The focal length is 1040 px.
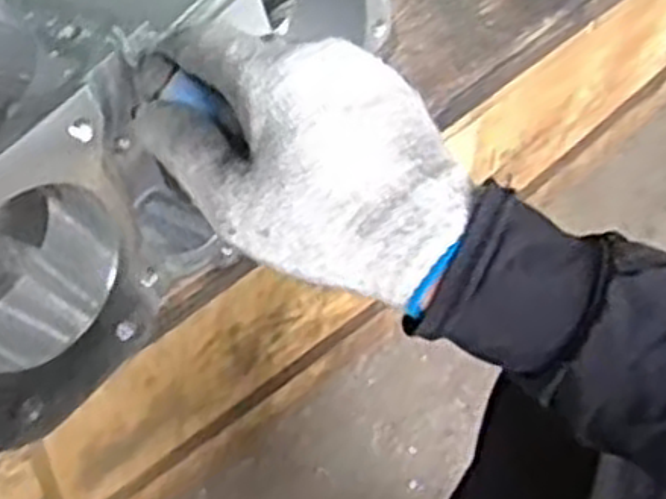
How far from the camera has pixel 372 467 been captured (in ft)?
3.563

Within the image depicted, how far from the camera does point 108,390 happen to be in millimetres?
823

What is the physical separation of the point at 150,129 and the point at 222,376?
56.0cm

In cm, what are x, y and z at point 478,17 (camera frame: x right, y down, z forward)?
(9.8, -15.8, 71.4)

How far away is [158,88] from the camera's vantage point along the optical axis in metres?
0.410

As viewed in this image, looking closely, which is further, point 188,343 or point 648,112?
point 648,112

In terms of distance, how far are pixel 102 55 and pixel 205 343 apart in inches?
19.34

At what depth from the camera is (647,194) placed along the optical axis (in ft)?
3.909

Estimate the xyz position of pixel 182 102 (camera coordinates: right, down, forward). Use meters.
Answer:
(-0.060, -0.059, 0.409)

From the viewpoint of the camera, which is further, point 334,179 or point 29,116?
point 29,116

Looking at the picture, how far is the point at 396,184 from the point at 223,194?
63mm

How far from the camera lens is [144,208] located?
52.0 cm

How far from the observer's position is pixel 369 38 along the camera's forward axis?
576 millimetres

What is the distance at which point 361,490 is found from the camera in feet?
3.494

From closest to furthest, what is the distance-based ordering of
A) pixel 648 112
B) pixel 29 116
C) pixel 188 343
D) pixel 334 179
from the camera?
pixel 334 179, pixel 29 116, pixel 188 343, pixel 648 112

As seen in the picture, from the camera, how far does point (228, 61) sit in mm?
386

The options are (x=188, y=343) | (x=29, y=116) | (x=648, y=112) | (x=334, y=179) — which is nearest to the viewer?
(x=334, y=179)

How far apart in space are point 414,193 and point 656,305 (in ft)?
0.289

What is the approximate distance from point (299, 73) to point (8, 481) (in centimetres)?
50.1

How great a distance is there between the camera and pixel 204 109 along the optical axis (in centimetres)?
40.8

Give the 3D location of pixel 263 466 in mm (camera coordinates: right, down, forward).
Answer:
(-72, 220, 1058)

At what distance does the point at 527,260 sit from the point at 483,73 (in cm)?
34.3
